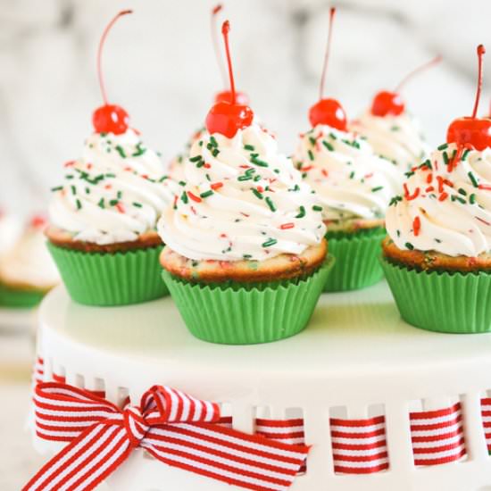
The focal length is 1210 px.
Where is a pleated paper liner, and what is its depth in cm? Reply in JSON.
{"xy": [248, 307], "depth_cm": 50.6}
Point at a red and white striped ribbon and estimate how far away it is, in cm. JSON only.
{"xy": [437, 436], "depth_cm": 46.3}
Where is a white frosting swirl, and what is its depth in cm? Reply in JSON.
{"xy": [242, 203], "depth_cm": 49.8}
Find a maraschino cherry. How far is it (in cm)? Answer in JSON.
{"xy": [109, 111], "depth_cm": 58.2}
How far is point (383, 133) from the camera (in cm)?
61.3
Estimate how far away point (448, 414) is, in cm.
46.4
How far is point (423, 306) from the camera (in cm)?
50.7
